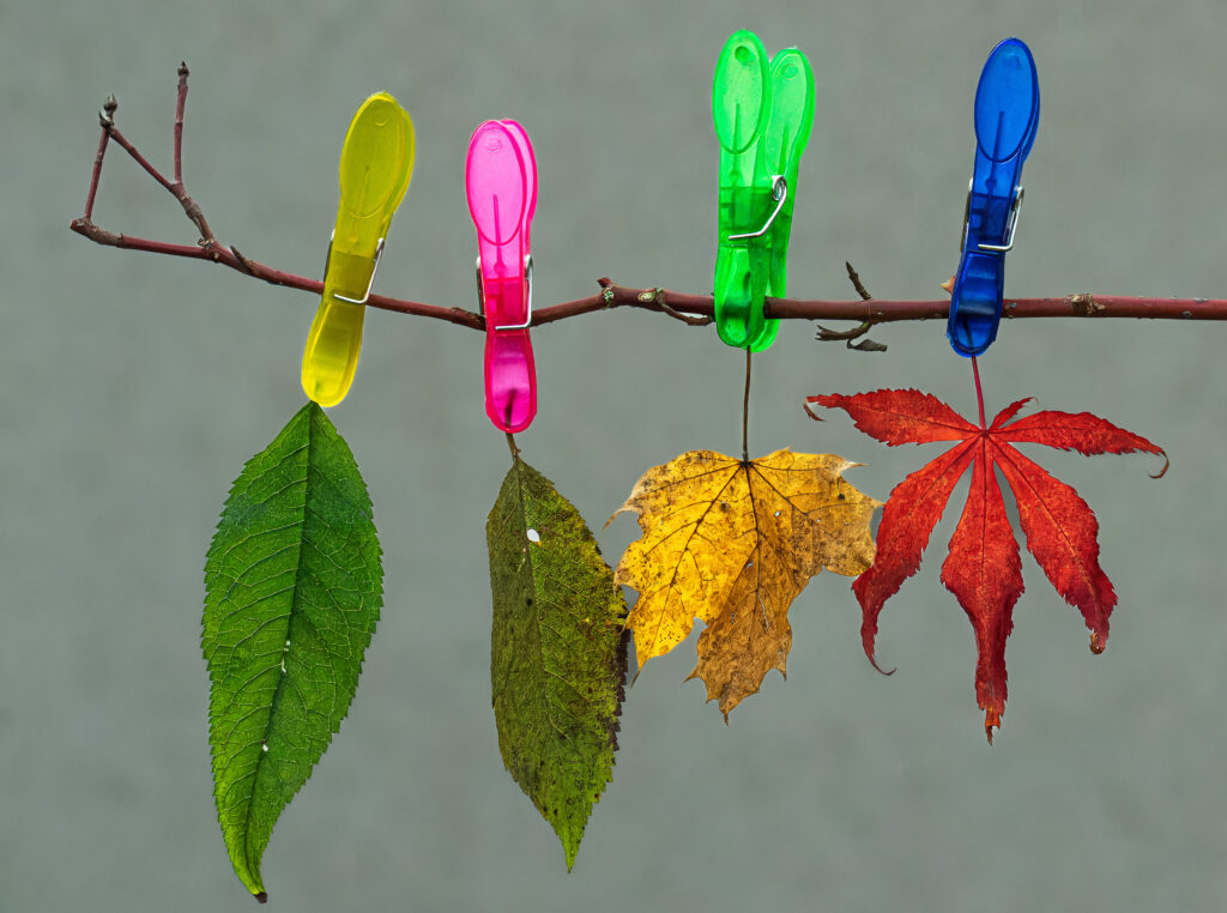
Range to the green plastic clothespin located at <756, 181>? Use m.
0.317 meters.
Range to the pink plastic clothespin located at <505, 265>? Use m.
0.323 meters.
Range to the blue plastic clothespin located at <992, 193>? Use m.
0.315 meters.
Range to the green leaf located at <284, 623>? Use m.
0.334 meters.
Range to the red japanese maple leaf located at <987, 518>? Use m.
0.335 meters.
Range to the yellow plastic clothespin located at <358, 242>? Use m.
0.324 meters.
